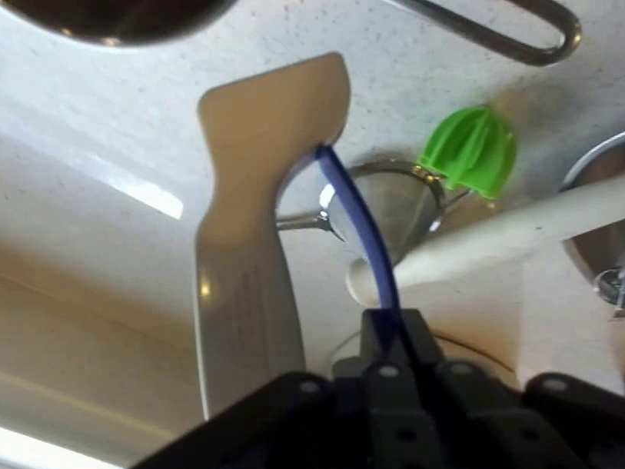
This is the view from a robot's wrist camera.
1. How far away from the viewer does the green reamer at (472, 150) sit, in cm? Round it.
36
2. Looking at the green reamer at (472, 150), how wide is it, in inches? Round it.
2
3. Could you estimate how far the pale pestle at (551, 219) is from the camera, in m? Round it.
0.37
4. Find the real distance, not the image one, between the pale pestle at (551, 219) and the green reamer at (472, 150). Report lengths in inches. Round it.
3
